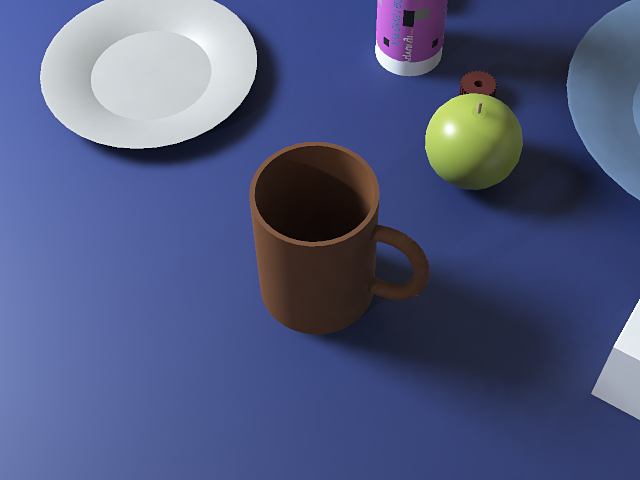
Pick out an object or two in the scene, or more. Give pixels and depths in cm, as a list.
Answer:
- mug (320, 211): 66.5 cm

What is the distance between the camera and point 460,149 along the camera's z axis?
0.672 metres

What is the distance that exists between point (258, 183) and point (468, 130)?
0.156m

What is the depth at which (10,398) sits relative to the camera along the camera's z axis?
631mm

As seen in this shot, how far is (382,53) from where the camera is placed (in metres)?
0.772

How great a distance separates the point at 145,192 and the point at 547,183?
0.929 feet

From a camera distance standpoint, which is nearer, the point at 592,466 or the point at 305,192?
the point at 592,466

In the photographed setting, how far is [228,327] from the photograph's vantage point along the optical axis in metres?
0.657

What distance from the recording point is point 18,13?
821mm

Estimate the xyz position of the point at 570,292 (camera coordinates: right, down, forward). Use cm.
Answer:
(16.4, 3.4, 66.8)

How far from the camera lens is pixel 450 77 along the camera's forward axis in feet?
2.544

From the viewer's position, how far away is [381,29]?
0.754 metres

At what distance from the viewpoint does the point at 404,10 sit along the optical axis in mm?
722

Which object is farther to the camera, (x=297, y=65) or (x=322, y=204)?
(x=297, y=65)

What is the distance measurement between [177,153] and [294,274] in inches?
7.31

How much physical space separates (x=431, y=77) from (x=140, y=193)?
23.7 cm

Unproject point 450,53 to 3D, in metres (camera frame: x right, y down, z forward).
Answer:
(0.101, -0.144, 0.789)
